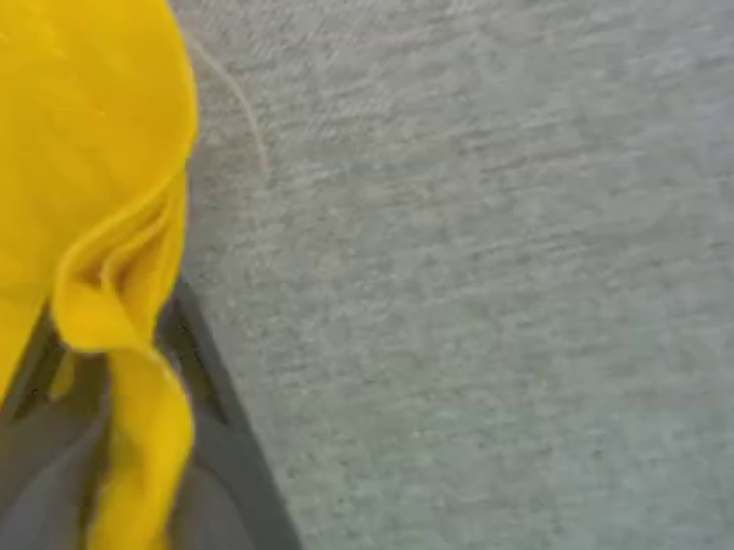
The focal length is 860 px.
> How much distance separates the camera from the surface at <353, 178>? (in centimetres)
10.0
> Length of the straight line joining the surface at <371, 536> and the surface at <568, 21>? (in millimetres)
61
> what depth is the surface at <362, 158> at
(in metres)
0.100
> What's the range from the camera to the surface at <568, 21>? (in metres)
0.105
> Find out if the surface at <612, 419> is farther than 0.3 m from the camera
No
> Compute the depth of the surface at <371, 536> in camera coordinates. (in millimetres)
102
